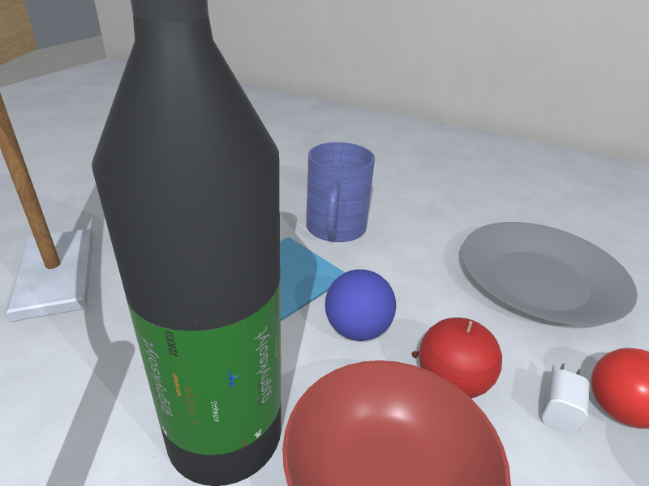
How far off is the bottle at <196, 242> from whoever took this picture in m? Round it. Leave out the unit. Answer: 0.21
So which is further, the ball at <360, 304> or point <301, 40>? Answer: point <301, 40>
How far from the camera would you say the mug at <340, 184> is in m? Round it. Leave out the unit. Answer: 0.53
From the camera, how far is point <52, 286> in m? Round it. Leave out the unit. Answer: 0.46
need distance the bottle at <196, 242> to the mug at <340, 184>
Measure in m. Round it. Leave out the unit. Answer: 0.34
